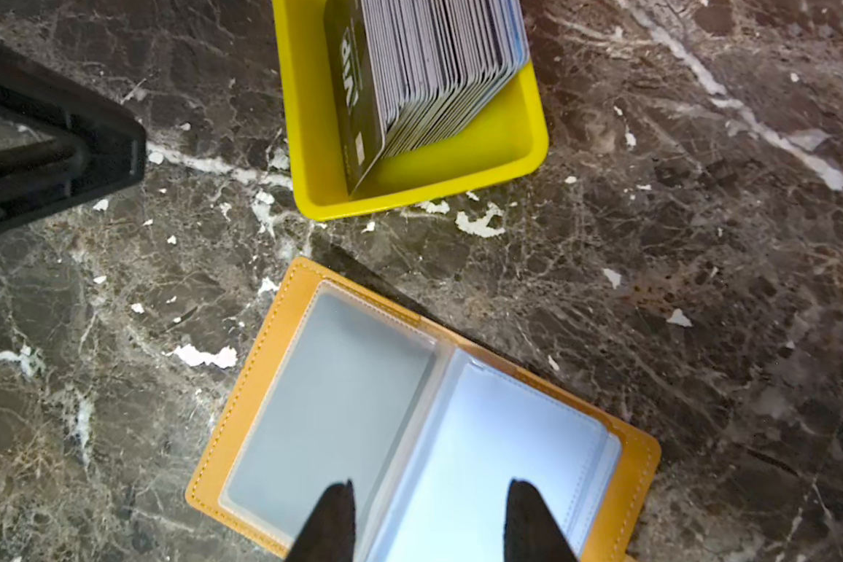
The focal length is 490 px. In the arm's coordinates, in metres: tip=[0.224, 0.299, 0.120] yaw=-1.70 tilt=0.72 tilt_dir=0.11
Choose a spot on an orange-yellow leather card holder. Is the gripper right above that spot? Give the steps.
Orange-yellow leather card holder: at (335, 388)
Where the gripper would land: (472, 429)
Error right in the picture ≈ -0.055 m
Error up in the picture ≈ 0.014 m
Picture right, in the arm's axes = (cos(yaw), sin(yaw)) = (cos(-1.70), sin(-1.70)) = (-0.129, -0.992)
Picture up, in the arm's axes = (-sin(yaw), cos(yaw)) = (0.992, -0.129)
Move = error right * picture right + error up * picture up = -0.055 * (-0.129, -0.992) + 0.014 * (0.992, -0.129) = (0.021, 0.053) m
Goal = tip + move = (0.224, 0.299) + (0.021, 0.053) = (0.245, 0.352) m
Distance to move = sqrt(0.021^2 + 0.053^2) = 0.057 m
Lined up (within 0.02 m)? 0.057 >= 0.02, so no
